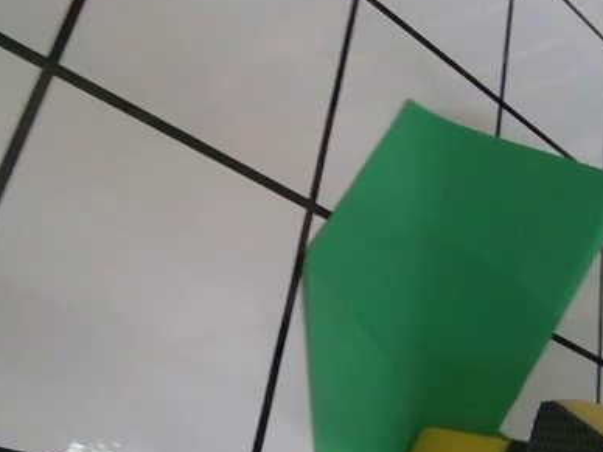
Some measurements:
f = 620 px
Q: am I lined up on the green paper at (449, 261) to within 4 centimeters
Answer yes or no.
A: no
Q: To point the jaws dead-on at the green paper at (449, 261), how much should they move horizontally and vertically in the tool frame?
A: 7.9 centimeters to the right, 5.2 centimeters down
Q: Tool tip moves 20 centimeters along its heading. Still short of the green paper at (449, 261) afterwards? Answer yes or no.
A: no
